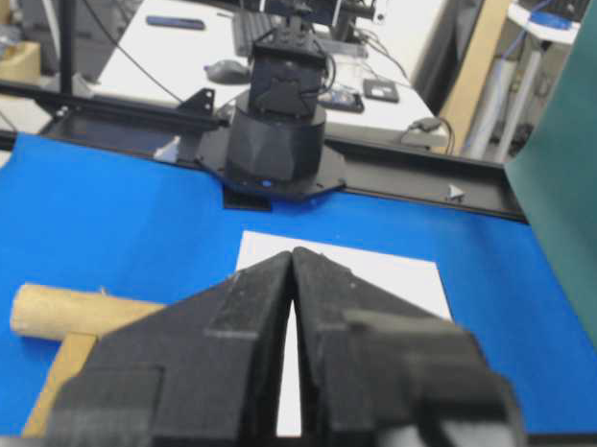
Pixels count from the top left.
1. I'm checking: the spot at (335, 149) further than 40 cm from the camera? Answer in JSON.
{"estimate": true}
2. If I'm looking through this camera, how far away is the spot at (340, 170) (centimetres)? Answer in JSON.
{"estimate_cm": 82.1}
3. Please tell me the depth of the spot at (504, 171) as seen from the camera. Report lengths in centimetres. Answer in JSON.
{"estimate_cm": 90.7}
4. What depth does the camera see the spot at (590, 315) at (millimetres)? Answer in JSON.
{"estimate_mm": 626}
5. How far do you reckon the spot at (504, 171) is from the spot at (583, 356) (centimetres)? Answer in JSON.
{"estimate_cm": 38.0}
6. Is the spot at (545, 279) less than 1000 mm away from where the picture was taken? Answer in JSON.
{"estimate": true}
